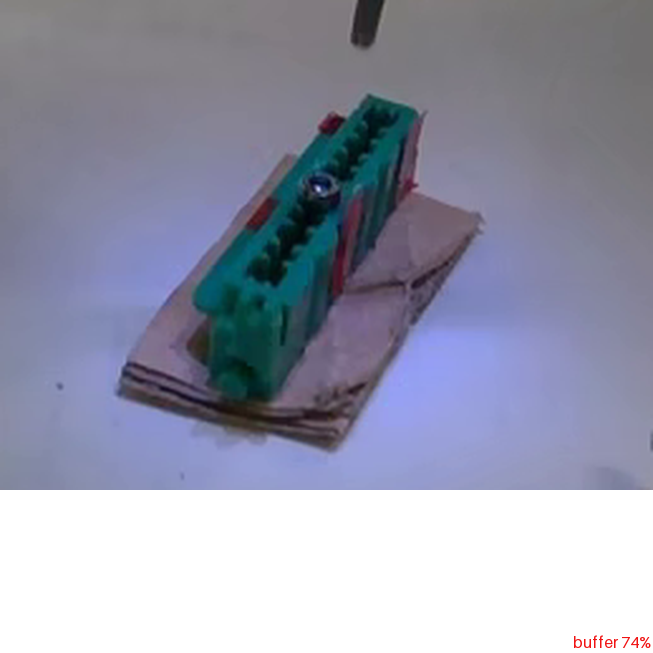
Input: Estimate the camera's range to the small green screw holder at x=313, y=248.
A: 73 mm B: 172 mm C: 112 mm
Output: C: 112 mm
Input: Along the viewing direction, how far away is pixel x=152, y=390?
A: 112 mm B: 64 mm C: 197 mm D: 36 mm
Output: A: 112 mm
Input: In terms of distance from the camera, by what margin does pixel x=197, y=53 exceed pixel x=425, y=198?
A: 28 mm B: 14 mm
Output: A: 28 mm
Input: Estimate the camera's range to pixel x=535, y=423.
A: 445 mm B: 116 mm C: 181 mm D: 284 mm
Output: B: 116 mm
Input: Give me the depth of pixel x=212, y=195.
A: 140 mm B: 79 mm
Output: A: 140 mm
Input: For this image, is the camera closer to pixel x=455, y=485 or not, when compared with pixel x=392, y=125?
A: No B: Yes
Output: B: Yes
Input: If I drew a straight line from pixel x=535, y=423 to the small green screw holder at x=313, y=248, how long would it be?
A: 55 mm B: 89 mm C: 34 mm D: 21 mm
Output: C: 34 mm
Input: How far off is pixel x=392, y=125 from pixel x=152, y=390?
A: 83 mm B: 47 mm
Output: B: 47 mm
